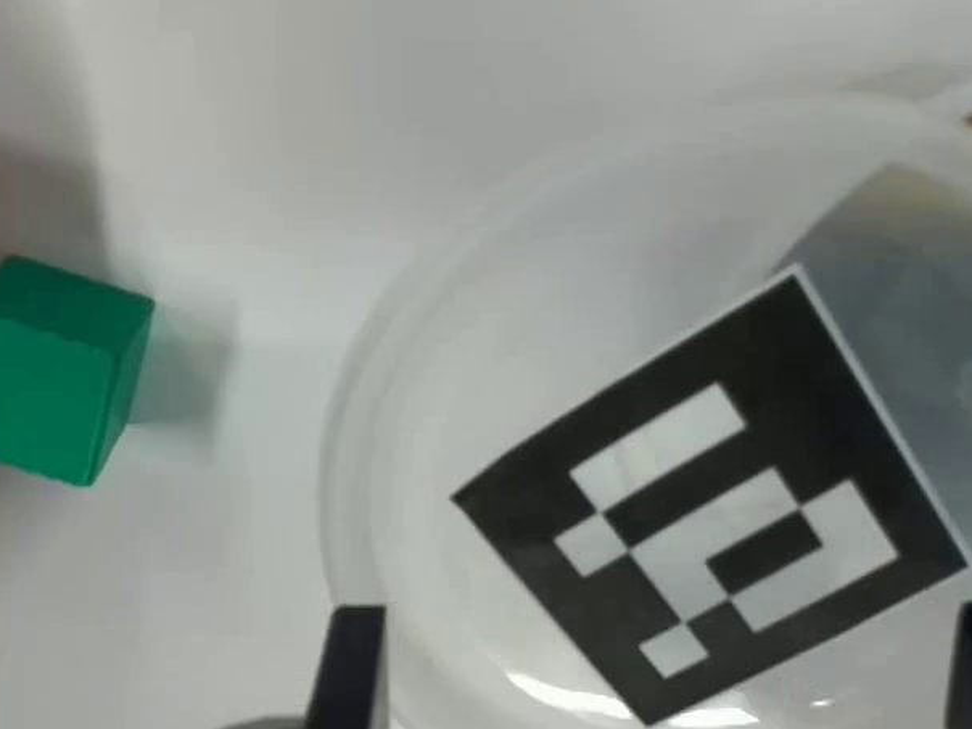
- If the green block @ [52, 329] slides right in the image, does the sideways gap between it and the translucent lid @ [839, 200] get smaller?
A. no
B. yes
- B
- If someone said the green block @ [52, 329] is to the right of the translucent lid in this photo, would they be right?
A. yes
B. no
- B
